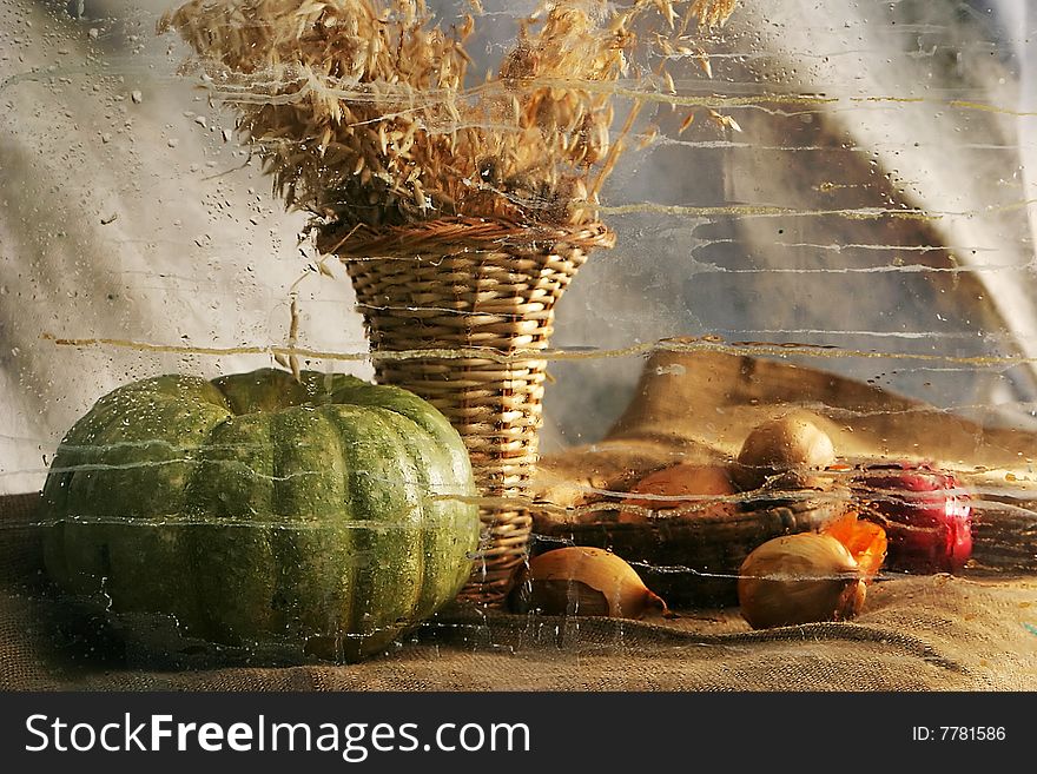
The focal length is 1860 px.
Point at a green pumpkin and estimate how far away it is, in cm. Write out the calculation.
Position in the image: (263, 510)
Edge pixels: (44, 496), (475, 521)
Size in the image = √((475 − 44)² + (521 − 496)²) = 432 px
Real size ≈ 24.9 cm
Distance from the camera = focal length × real size ÷ size in the image = 1860 × 24.9 ÷ 432 = 107.2 cm
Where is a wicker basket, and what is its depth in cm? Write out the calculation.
Position in the image: (470, 345)
Edge pixels: (446, 222), (506, 593)
Size in the image = √((506 − 446)² + (593 − 222)²) = 376 px
Real size ≈ 23.1 cm
Distance from the camera = focal length × real size ÷ size in the image = 1860 × 23.1 ÷ 376 = 114.3 cm
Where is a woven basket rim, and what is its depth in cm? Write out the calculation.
Position in the image: (456, 238)
Edge pixels: (317, 240), (614, 233)
Size in the image = √((614 − 317)² + (240 − 233)²) = 297 px
Real size ≈ 18.0 cm
Distance from the camera = focal length × real size ÷ size in the image = 1860 × 18.0 ÷ 297 = 112.7 cm
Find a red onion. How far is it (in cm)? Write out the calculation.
Position in the image: (919, 515)
Edge pixels: (873, 464), (964, 566)
Size in the image = √((964 − 873)² + (566 − 464)²) = 137 px
Real size ≈ 8.6 cm
Distance from the camera = focal length × real size ÷ size in the image = 1860 × 8.6 ÷ 137 = 116.8 cm
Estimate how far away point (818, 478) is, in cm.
116.6
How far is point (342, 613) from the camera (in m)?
1.07
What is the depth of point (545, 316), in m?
1.16
